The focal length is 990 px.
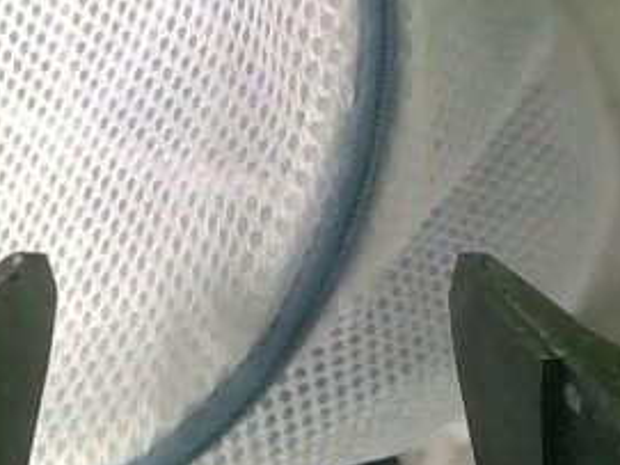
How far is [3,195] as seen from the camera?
0.660 feet

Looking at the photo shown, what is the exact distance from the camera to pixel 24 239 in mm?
197

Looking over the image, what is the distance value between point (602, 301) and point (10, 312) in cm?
21.1

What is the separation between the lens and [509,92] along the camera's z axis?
19.3cm

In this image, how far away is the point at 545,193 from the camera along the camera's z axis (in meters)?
0.212

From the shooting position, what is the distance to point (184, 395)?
6.32 inches

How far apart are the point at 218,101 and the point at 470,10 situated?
0.050 meters

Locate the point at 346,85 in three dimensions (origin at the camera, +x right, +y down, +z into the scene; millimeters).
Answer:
(6, -23, 151)

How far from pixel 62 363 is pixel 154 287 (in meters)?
0.024

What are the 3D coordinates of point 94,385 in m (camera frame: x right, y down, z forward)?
(-0.037, 0.026, 0.174)

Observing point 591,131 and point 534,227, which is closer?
point 534,227

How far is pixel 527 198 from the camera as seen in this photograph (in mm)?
205

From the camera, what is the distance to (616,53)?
0.884ft

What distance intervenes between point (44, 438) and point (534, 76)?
0.119 m

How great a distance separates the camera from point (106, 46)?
18.6 centimetres

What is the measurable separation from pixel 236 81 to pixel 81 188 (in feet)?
0.139

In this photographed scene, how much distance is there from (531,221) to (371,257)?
5.8 cm

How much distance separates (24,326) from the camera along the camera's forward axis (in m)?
0.132

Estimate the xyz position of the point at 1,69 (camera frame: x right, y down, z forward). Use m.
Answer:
(-0.063, -0.033, 0.200)
